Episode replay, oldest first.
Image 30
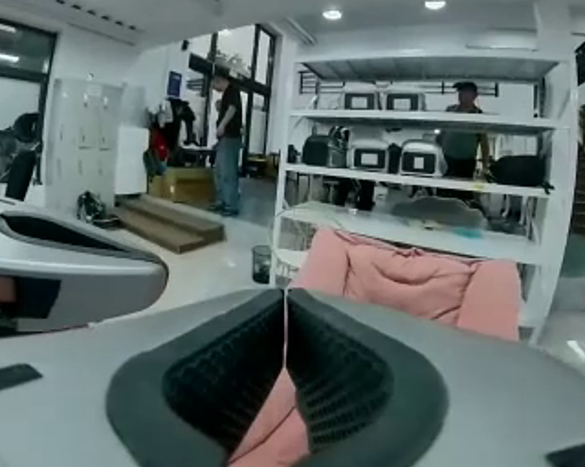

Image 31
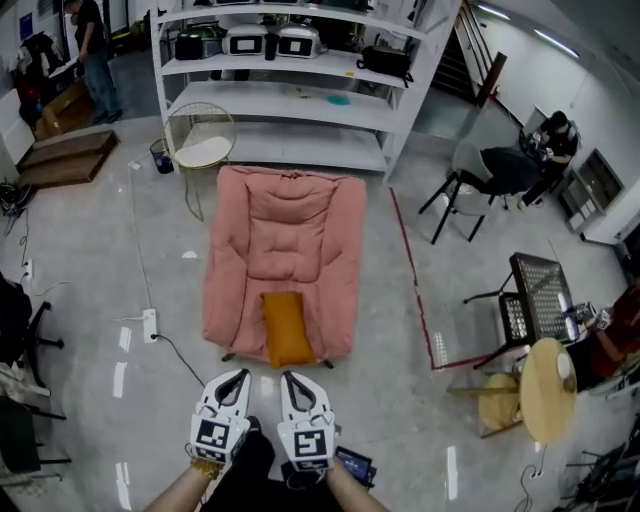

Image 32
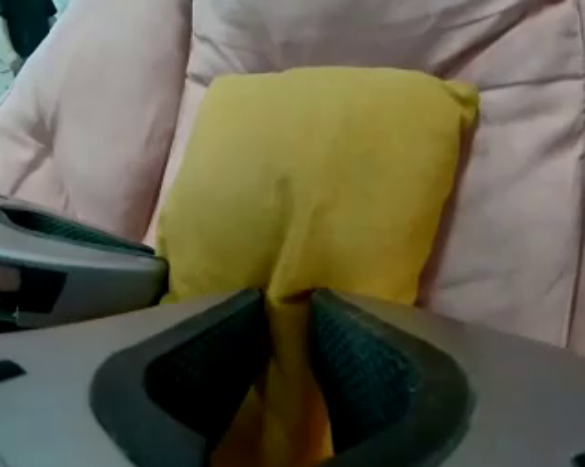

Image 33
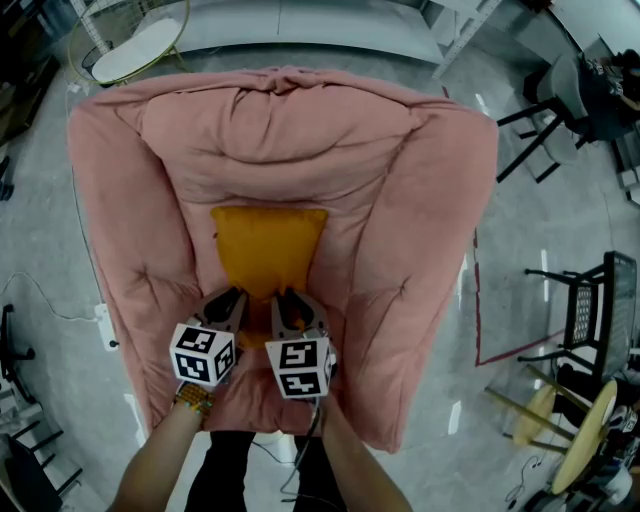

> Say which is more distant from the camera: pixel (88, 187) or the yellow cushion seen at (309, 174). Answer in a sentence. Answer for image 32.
Comparing the yellow cushion seen at (309, 174) and pixel (88, 187), the more distant object is pixel (88, 187).
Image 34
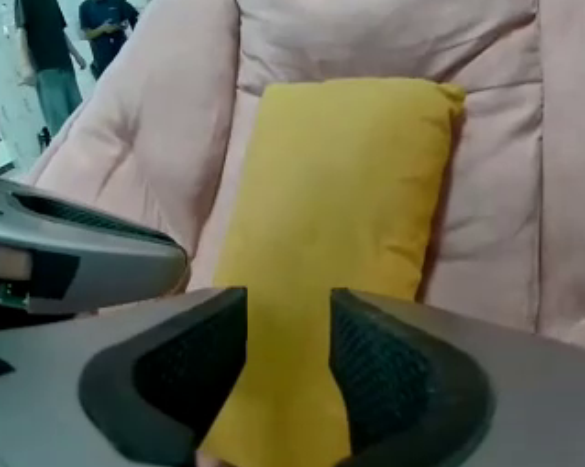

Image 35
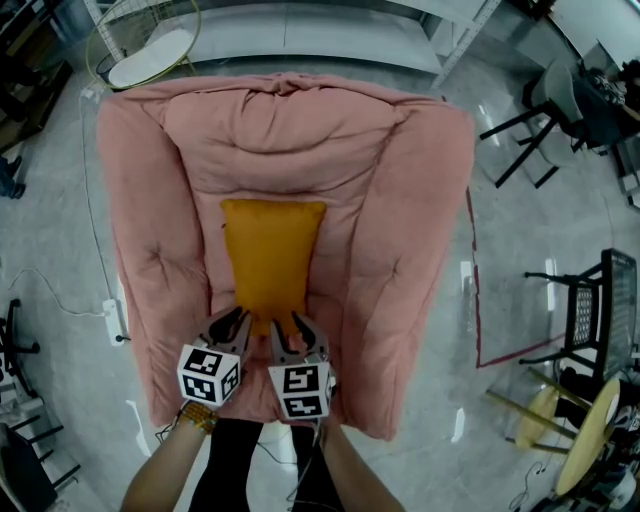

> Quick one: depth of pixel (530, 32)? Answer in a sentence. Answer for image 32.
Pixel (530, 32) sits 0.4 feet from the camera.
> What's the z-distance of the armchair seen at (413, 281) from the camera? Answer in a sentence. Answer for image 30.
The armchair seen at (413, 281) is at a depth of 2.7 feet.
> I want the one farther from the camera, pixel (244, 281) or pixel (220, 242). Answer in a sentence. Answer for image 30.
Of pixel (244, 281) and pixel (220, 242), the more remote from the camera is pixel (220, 242).
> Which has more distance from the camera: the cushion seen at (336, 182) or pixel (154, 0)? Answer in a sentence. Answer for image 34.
When pixel (154, 0) and the cushion seen at (336, 182) are compared by camera distance, the farther is pixel (154, 0).
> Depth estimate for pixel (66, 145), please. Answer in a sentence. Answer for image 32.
The z-distance from the camera to pixel (66, 145) is 0.7 feet.
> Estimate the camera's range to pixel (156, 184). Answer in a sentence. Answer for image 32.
The distance between the lens and pixel (156, 184) is 0.8 feet.
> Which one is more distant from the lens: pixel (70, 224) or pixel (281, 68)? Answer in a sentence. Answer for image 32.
Out of pixel (70, 224) and pixel (281, 68), the one further from the camera is pixel (281, 68).
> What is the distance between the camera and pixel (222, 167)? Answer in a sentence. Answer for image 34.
The camera's distance to pixel (222, 167) comes out to 1.1 feet.
